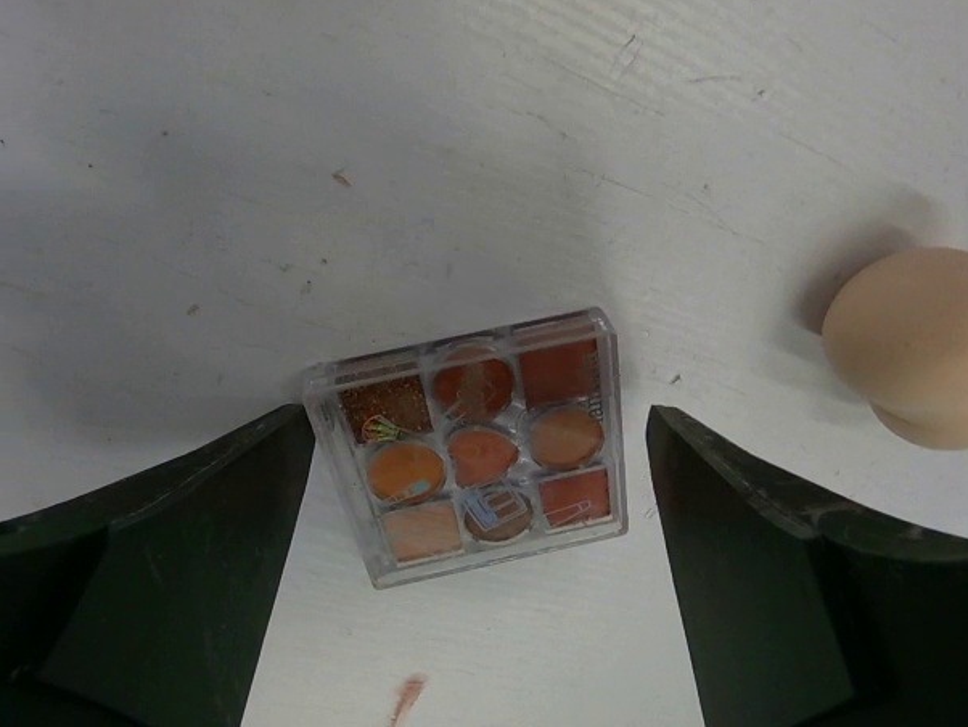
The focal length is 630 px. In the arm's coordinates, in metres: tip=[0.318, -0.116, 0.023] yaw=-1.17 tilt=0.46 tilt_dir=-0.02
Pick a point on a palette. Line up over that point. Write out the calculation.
Palette: pixel (473, 446)
Spot straight below the gripper: (474, 412)
Offset right in the image ≈ -0.001 m
Offset up in the image ≈ -0.010 m
Image right, in the arm's axes = (cos(yaw), sin(yaw)) = (cos(-1.17), sin(-1.17)) = (0.390, -0.921)
Image up, in the arm's axes = (-sin(yaw), cos(yaw)) = (0.921, 0.390)
Move = offset right × image right + offset up × image up = -0.001 × (0.390, -0.921) + (-0.010) × (0.921, 0.390) = (-0.010, -0.003) m
Target = tip + move = (0.318, -0.116) + (-0.010, -0.003) = (0.308, -0.119) m
Distance to move = √((-0.010)² + (-0.003)²) = 0.010 m
Lined up already (within 0.02 m)? 0.010 < 0.02, so yes
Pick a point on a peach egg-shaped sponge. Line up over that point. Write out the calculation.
Peach egg-shaped sponge: pixel (923, 332)
Spot straight below the gripper: (474, 412)
Offset right in the image ≈ 0.090 m
Offset up in the image ≈ 0.026 m
Image right, in the arm's axes = (cos(yaw), sin(yaw)) = (cos(-1.17), sin(-1.17)) = (0.390, -0.921)
Image up, in the arm's axes = (-sin(yaw), cos(yaw)) = (0.921, 0.390)
Move = offset right × image right + offset up × image up = 0.090 × (0.390, -0.921) + 0.026 × (0.921, 0.390) = (0.059, -0.073) m
Target = tip + move = (0.318, -0.116) + (0.059, -0.073) = (0.377, -0.189) m
Distance to move = √(0.059² + (-0.073)²) = 0.094 m
Lined up already (within 0.02 m)? 0.094 ≥ 0.02, so no
